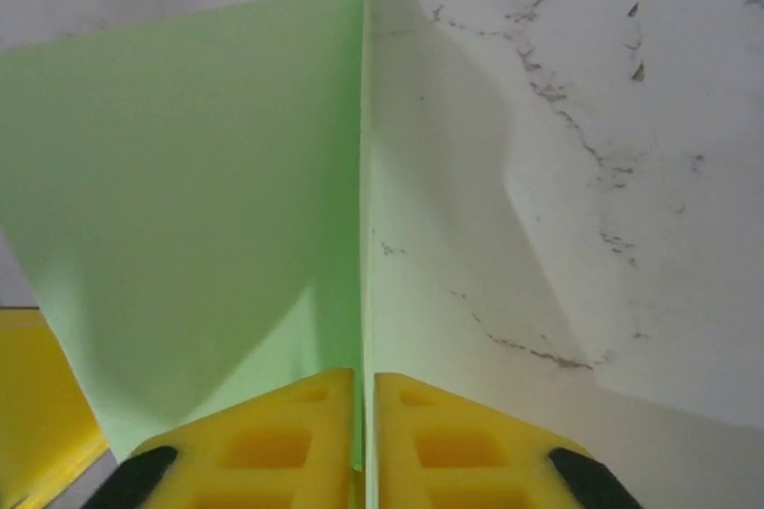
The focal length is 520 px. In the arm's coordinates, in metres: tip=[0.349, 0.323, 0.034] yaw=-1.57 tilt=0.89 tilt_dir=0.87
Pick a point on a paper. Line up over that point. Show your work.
Paper: pixel (168, 165)
Spot straight below the gripper: (430, 377)
Offset right in the picture ≈ -0.046 m
Offset up in the picture ≈ 0.045 m
Picture right, in the arm's axes = (cos(yaw), sin(yaw)) = (cos(-1.57), sin(-1.57)) = (0.001, -1.000)
Picture up, in the arm's axes = (-sin(yaw), cos(yaw)) = (1.000, 0.001)
Move = offset right × picture right + offset up × picture up = -0.046 × (0.001, -1.000) + 0.045 × (1.000, 0.001) = (0.045, 0.046) m
Goal = tip + move = (0.349, 0.323) + (0.045, 0.046) = (0.394, 0.369) m
Distance to move = √(0.045² + 0.046²) = 0.064 m
Lined up to begin with (within 0.02 m)? 0.064 ≥ 0.02, so no
